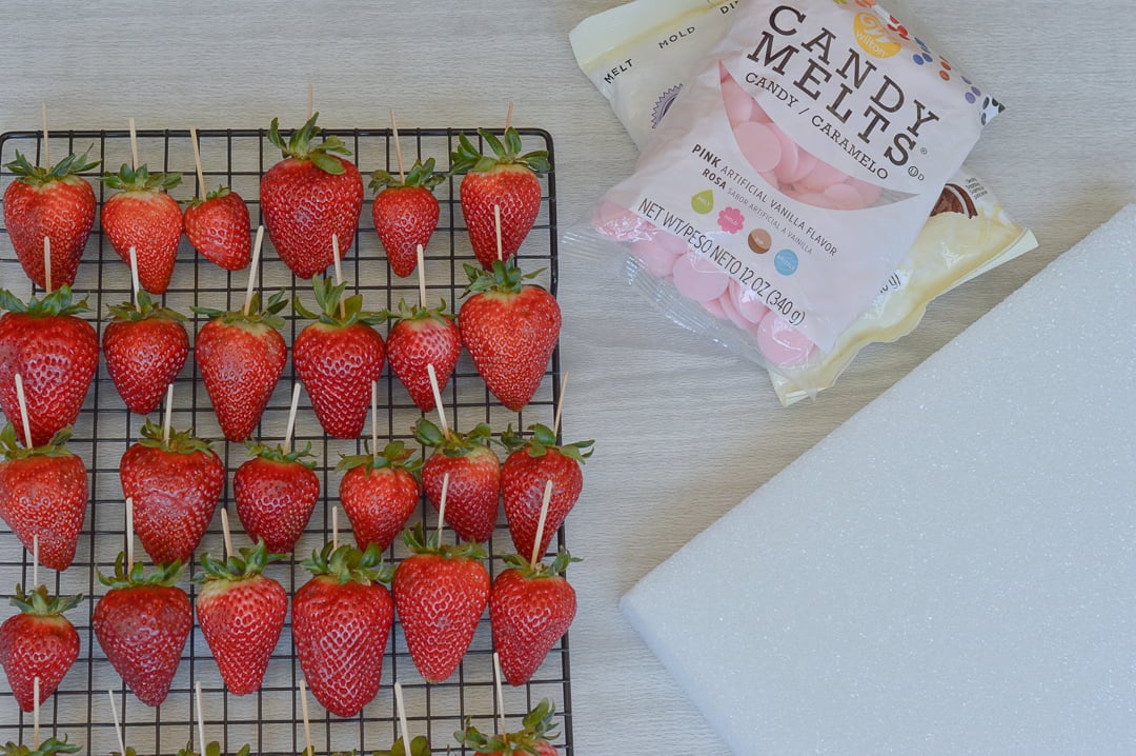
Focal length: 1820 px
How far off is point [1061, 182] from whoever took this picture, in cm? Roughly is fine. Digits only.
=> 83
Under 56 cm from the camera, point [602, 110]?
=> nope
How much distance lies between the wooden toothpick at [254, 269] and the green strawberry calyx at [499, 156], point to point, in cm? Roughly is fine. Digits only.
=> 11
Checking: how far is the red strawberry at [342, 625] from my camera right now, in cm? Roughly is fine. Digits only.
=> 73
From the camera, how far is the wooden toothpick at [254, 269], in cm? Roughly is fine. Digits only.
=> 75
Camera-to-green strawberry calyx at [499, 156] range, in cm? Roughly is fine. Digits only.
=> 77
Estimate how far from the lens point [811, 394] is. (in cm) Roughly is fine. Digits only.
=> 80
